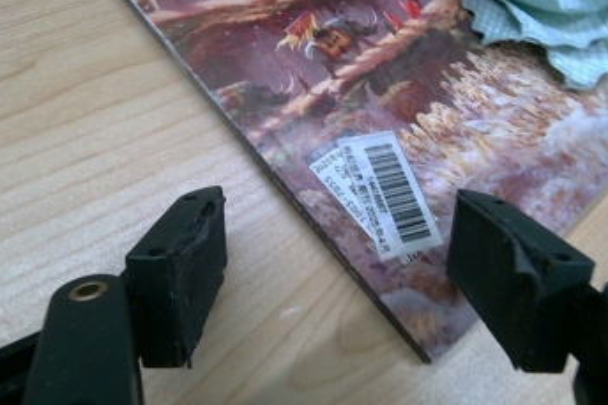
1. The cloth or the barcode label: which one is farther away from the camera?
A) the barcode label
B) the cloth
B
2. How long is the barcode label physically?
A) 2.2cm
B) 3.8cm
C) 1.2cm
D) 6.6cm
B
